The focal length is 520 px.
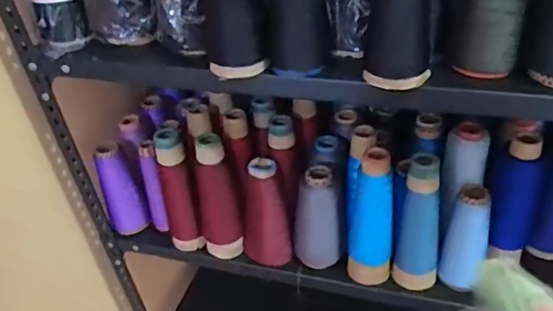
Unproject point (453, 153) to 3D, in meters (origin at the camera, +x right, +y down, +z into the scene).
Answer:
(0.253, -0.003, 0.750)

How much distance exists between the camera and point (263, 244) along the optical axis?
0.859m

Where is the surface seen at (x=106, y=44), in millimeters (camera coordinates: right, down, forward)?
(-234, -153, 720)

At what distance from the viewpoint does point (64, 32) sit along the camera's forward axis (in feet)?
2.277

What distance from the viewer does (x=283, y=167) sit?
824 millimetres

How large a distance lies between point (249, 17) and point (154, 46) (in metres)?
0.170

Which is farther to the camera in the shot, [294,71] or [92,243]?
[92,243]

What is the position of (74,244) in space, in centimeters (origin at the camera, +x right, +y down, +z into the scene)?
(-36.3, 16.0, 93.9)

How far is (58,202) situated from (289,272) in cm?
40.5

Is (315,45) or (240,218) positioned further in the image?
(240,218)

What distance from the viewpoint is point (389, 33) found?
0.555 meters

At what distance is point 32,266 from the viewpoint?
0.870 metres

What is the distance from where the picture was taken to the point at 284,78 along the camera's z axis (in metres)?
0.631

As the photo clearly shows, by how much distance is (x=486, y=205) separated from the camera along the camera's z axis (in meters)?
0.711

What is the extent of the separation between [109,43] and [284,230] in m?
0.385

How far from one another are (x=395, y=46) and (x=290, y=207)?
1.158 ft

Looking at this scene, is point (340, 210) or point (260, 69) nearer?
point (260, 69)

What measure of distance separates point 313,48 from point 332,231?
318 millimetres

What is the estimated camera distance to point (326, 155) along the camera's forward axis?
0.829 m

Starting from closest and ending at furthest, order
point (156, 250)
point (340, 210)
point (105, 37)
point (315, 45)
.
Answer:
point (315, 45) → point (105, 37) → point (340, 210) → point (156, 250)

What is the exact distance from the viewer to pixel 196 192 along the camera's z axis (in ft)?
2.769

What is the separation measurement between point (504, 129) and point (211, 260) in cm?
51.8

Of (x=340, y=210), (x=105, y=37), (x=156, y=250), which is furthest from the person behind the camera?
(x=156, y=250)
